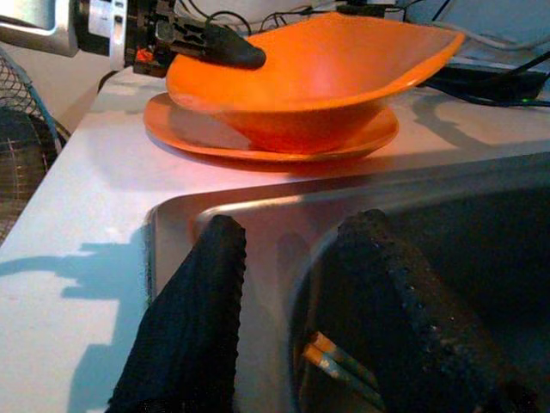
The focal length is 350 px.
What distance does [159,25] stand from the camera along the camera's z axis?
250 millimetres

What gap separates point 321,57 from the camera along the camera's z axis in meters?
0.297

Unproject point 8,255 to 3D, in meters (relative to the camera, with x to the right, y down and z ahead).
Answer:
(-0.120, 0.024, 0.156)

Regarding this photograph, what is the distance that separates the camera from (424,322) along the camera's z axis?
0.061 meters

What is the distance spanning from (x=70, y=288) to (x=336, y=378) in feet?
0.372

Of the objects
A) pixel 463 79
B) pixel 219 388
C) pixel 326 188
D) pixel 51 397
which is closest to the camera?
pixel 219 388

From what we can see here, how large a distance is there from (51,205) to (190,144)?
93 millimetres

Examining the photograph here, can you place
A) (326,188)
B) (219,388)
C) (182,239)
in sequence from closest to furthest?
1. (219,388)
2. (182,239)
3. (326,188)

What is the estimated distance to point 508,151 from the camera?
27.8cm

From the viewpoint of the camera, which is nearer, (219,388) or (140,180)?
(219,388)

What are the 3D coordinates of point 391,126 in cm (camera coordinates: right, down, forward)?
(9.6, -6.2, 27.3)

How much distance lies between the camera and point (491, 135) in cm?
31.3

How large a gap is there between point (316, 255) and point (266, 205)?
0.137ft

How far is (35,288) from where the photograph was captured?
13.7 centimetres

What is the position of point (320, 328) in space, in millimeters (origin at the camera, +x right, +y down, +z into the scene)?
(21, 55, 152)

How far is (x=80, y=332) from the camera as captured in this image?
118 mm

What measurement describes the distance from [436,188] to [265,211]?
114mm

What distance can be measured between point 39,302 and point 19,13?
0.209 metres

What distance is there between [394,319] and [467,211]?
0.614ft

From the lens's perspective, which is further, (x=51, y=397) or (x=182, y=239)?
(x=182, y=239)

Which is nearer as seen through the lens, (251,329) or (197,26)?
(251,329)

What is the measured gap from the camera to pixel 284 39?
0.303 m

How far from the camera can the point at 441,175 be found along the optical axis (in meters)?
0.230
